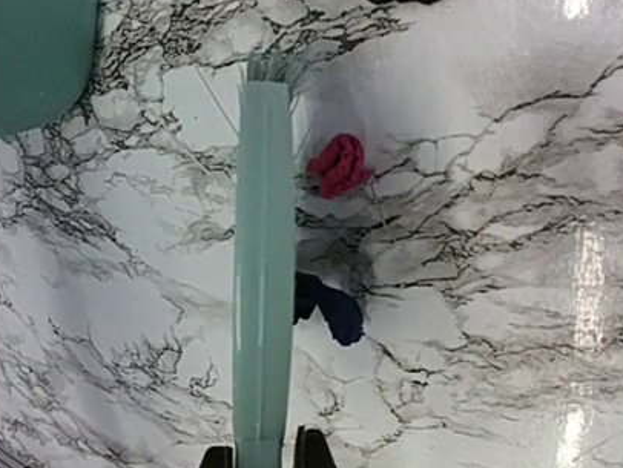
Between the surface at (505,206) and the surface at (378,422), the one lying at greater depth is the surface at (378,422).
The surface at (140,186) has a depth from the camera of 10.8 in.
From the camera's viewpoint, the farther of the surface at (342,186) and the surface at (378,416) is the surface at (378,416).
